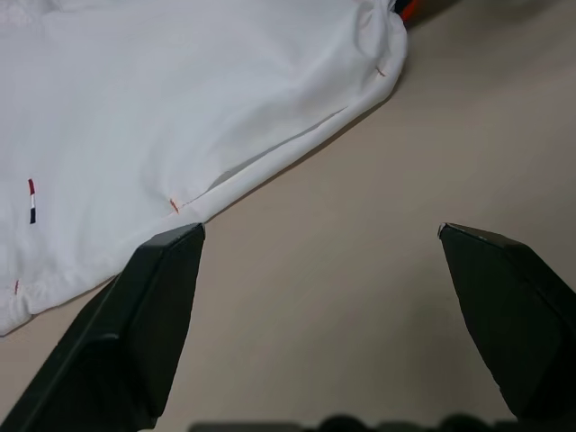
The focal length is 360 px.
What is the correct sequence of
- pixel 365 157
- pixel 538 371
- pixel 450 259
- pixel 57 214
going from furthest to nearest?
pixel 57 214
pixel 365 157
pixel 450 259
pixel 538 371

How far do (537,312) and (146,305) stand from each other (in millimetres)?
71

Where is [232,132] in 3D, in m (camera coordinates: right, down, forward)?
(-0.030, -0.048, 0.198)

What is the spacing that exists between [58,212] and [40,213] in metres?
0.018

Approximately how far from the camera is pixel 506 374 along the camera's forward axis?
74mm

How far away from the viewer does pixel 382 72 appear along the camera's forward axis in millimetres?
186

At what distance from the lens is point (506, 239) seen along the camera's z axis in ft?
0.260

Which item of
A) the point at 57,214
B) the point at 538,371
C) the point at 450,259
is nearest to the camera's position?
the point at 538,371

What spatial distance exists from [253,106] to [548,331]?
175mm

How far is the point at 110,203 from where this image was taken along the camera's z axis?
21.5cm

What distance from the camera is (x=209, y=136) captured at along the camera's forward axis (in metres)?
0.201

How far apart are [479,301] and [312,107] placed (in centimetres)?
13.8

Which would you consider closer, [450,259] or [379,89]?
[450,259]

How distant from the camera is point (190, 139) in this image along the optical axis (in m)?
0.204

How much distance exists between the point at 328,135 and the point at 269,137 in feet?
0.105

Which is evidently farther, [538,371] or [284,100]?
[284,100]

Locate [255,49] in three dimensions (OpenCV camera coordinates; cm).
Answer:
(-1.9, -10.4, 21.4)

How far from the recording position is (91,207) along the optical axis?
222mm

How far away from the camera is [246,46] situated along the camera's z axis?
216mm

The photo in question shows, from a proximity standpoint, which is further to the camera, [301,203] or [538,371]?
[301,203]

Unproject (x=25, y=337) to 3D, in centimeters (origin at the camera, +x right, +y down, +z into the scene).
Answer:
(-15.4, 7.0, 20.7)

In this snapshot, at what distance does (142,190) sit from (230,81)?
83mm

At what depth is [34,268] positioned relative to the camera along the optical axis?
8.82 inches
